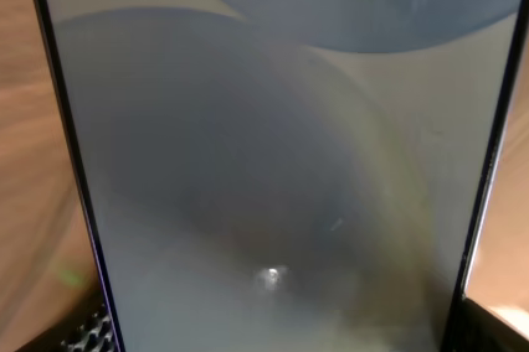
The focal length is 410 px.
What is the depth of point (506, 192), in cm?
84.6
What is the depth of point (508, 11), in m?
0.062
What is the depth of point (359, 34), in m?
0.065
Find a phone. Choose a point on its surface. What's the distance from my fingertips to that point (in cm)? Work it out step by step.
Where the fingertips would meet: pixel (266, 319), depth: about 9.5 cm
Phone: pixel (284, 82), depth: about 6.8 cm
Forward = object depth - fingertip depth = 6.8 - 9.5 = -2.7 cm
Right of the fingertips: about 0.3 cm
Down from the fingertips: about -5.0 cm
Distance = sqrt(forward^2 + right^2 + down^2) = sqrt((-2.7)^2 + 0.3^2 + (-5.0)^2) = 5.7 cm
